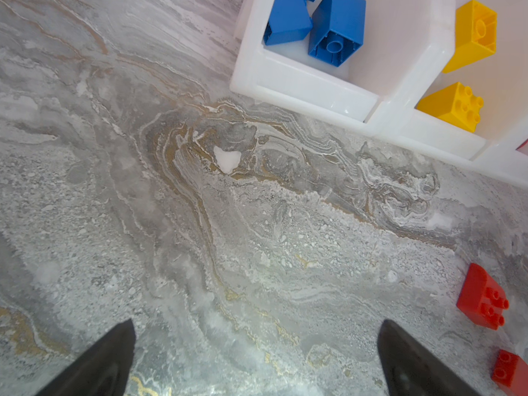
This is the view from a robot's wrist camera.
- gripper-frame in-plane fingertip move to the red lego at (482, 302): right 0.22 m, down 0.11 m
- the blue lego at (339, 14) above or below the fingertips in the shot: above
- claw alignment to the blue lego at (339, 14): right 0.07 m, up 0.11 m
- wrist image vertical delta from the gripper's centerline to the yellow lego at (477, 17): up 0.11 m
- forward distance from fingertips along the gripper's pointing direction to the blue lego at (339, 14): 0.17 m
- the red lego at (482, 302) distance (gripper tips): 0.27 m
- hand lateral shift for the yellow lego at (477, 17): right 0.18 m
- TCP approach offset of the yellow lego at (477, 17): 0.17 m
